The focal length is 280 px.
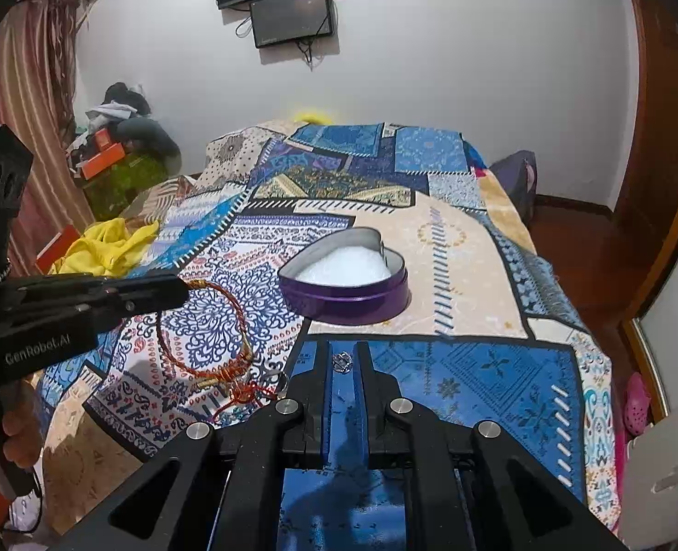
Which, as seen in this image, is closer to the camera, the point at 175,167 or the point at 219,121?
the point at 219,121

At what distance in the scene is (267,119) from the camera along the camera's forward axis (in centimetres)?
138.8

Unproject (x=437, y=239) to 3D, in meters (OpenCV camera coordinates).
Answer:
(0.104, -0.038, 0.285)

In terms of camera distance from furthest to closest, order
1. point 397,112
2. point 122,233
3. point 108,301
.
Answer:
point 397,112, point 122,233, point 108,301

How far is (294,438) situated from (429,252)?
235mm

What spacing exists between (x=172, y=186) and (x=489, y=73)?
1.61m

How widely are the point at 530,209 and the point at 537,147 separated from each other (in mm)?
442

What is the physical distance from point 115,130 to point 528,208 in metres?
2.31

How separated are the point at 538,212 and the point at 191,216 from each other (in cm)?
179.3

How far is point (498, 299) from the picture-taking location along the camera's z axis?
20.3 centimetres

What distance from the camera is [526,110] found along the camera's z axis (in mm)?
1109

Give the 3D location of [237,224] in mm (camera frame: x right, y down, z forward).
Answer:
(-142, -71, 377)

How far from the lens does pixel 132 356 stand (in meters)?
0.18

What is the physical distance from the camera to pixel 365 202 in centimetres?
37.5

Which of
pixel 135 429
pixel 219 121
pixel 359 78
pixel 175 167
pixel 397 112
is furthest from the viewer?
pixel 175 167

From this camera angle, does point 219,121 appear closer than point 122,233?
No

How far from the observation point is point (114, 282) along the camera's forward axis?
0.12m

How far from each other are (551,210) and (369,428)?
1991 millimetres

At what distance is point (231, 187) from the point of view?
1.939 ft

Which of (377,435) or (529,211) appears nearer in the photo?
(377,435)

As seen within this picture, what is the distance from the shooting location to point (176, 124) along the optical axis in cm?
140.2

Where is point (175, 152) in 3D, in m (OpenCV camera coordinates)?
(-1.071, -0.818, 1.523)

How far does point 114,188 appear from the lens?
3.977 feet
